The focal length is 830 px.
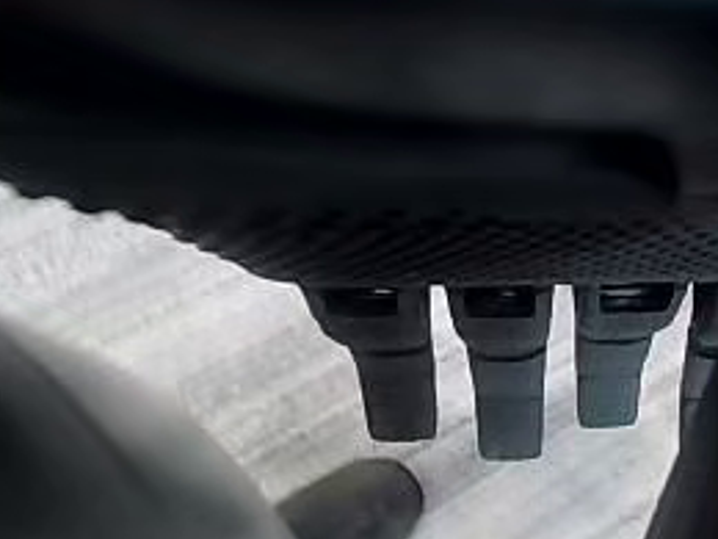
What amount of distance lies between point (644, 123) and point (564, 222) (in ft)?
0.051

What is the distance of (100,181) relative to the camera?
2.91 inches

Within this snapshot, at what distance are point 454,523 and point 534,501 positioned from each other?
57 millimetres

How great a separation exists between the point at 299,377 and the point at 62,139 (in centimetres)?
50.6

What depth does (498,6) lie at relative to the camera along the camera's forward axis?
0.171 ft

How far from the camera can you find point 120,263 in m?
0.585

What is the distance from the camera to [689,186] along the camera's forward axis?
0.058m

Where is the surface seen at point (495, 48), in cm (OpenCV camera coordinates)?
(0.9, -1.4, 5.4)

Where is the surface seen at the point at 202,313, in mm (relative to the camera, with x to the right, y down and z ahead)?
(-95, 30, 576)

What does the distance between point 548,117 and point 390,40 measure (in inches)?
0.44

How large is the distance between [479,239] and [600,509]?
0.537m

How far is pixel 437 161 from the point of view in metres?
0.063

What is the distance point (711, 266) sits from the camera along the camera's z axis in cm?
7.5

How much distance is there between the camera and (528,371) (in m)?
0.151

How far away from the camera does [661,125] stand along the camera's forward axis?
0.179ft

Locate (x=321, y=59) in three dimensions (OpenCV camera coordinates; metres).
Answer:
(-0.002, -0.013, 0.058)

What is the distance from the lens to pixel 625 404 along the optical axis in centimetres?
16.9
